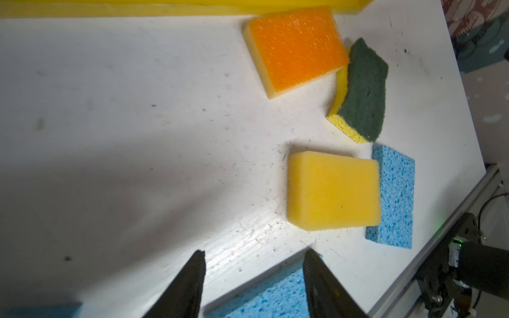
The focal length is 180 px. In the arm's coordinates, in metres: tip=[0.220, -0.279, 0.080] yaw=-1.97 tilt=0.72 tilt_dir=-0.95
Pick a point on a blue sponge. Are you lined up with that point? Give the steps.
Blue sponge: at (269, 297)
Spot straight below the gripper: (220, 226)
Offset right in the picture: about 0.042 m
Offset up in the picture: about -0.057 m
Picture right, in the arm's axes = (cos(yaw), sin(yaw)) = (cos(-1.97), sin(-1.97)) = (-0.389, -0.921)
Picture up, in the arm's axes = (-sin(yaw), cos(yaw)) = (0.921, -0.389)
Move = offset right * picture right + offset up * picture up = 0.042 * (-0.389, -0.921) + (-0.057) * (0.921, -0.389) = (-0.069, -0.017) m
Goal = tip + move = (0.220, -0.279) + (-0.069, -0.017) = (0.151, -0.296) m
Distance to move = sqrt((-0.069)^2 + (-0.017)^2) = 0.071 m
Lined up (within 0.02 m)? 0.071 >= 0.02, so no
